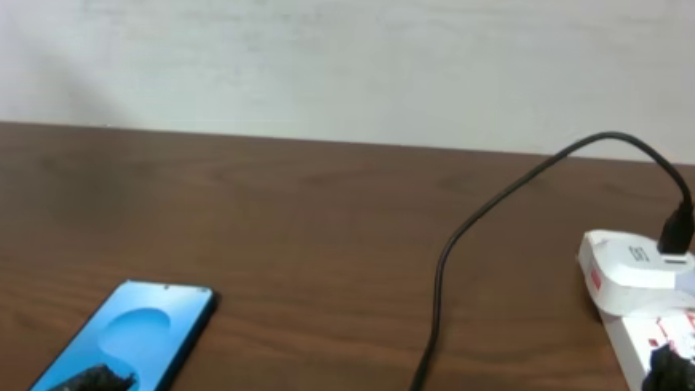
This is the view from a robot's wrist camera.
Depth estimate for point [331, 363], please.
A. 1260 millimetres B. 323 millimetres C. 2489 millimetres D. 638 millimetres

B. 323 millimetres

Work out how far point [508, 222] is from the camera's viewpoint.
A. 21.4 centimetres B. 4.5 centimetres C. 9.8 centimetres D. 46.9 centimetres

D. 46.9 centimetres

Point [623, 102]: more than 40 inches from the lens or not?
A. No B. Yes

A. No

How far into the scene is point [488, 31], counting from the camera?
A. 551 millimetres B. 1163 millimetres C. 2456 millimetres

A. 551 millimetres

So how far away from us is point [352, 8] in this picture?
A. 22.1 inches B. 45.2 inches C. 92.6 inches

A. 22.1 inches

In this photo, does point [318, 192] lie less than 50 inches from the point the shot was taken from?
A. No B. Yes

B. Yes

